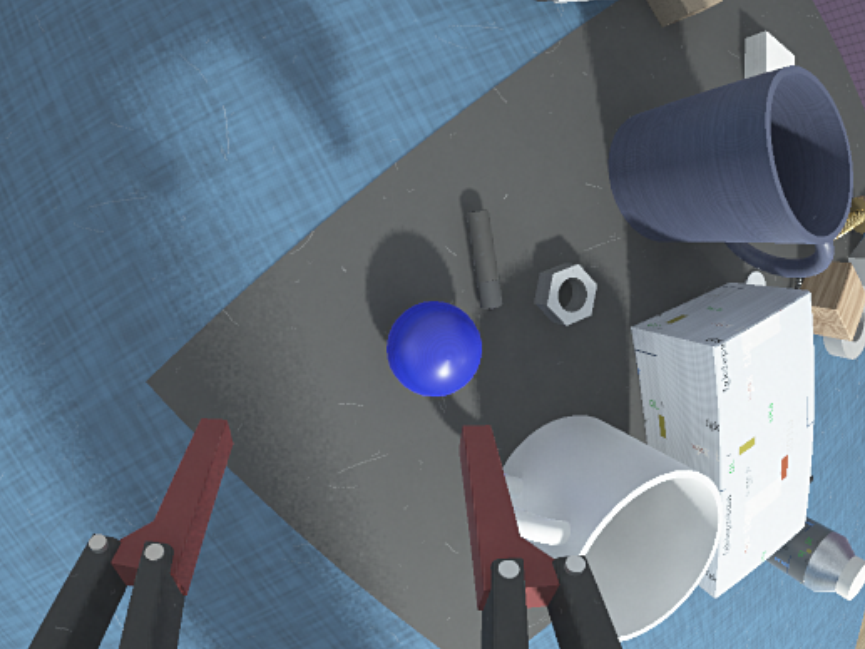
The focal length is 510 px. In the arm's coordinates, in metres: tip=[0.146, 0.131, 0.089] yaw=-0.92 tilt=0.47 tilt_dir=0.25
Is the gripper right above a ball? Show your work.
Ball: at (434, 348)
Going straight down, the gripper lands at: (320, 370)
Gap right in the picture ≈ 0.040 m
Gap up in the picture ≈ 0.016 m
Picture right, in the arm's axes = (cos(yaw), sin(yaw)) = (cos(-0.92), sin(-0.92)) = (0.606, -0.796)
Picture up, in the arm's axes = (-sin(yaw), cos(yaw)) = (0.796, 0.606)
Move = gap right × picture right + gap up × picture up = 0.040 × (0.606, -0.796) + 0.016 × (0.796, 0.606) = (0.037, -0.022) m
Target = tip + move = (0.146, 0.131) + (0.037, -0.022) = (0.183, 0.109) m
Distance to move = √(0.037² + (-0.022)²) = 0.043 m
Lined up (within 0.02 m)? 0.043 ≥ 0.02, so no
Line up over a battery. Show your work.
Battery: at (484, 260)
Going straight down, the gripper lands at: (320, 370)
Gap right in the picture ≈ 0.071 m
Gap up in the picture ≈ 0.050 m
Picture right, in the arm's axes = (cos(yaw), sin(yaw)) = (cos(-0.92), sin(-0.92)) = (0.606, -0.796)
Picture up, in the arm's axes = (-sin(yaw), cos(yaw)) = (0.796, 0.606)
Move = gap right × picture right + gap up × picture up = 0.071 × (0.606, -0.796) + 0.050 × (0.796, 0.606) = (0.083, -0.026) m
Target = tip + move = (0.146, 0.131) + (0.083, -0.026) = (0.229, 0.105) m
Distance to move = √(0.083² + (-0.026)²) = 0.087 m
Already lined up (within 0.02 m)? 0.087 ≥ 0.02, so no
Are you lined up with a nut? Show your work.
Nut: at (578, 300)
Going straight down, the gripper lands at: (320, 370)
Gap right in the picture ≈ 0.123 m
Gap up in the picture ≈ 0.033 m
Picture right, in the arm's axes = (cos(yaw), sin(yaw)) = (cos(-0.92), sin(-0.92)) = (0.606, -0.796)
Picture up, in the arm's axes = (-sin(yaw), cos(yaw)) = (0.796, 0.606)
Move = gap right × picture right + gap up × picture up = 0.123 × (0.606, -0.796) + 0.033 × (0.796, 0.606) = (0.101, -0.078) m
Target = tip + move = (0.146, 0.131) + (0.101, -0.078) = (0.247, 0.053) m
Distance to move = √(0.101² + (-0.078)²) = 0.128 m
Lined up (within 0.02 m)? 0.128 ≥ 0.02, so no
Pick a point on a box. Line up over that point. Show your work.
Box: at (737, 412)
Going straight down, the gripper lands at: (320, 370)
Gap right in the picture ≈ 0.187 m
Gap up in the picture ≈ -0.014 m
Picture right, in the arm's axes = (cos(yaw), sin(yaw)) = (cos(-0.92), sin(-0.92)) = (0.606, -0.796)
Picture up, in the arm's axes = (-sin(yaw), cos(yaw)) = (0.796, 0.606)
Move = gap right × picture right + gap up × picture up = 0.187 × (0.606, -0.796) + (-0.014) × (0.796, 0.606) = (0.102, -0.157) m
Target = tip + move = (0.146, 0.131) + (0.102, -0.157) = (0.248, -0.026) m
Distance to move = √(0.102² + (-0.157)²) = 0.187 m
Already lined up (within 0.02 m)? 0.187 ≥ 0.02, so no
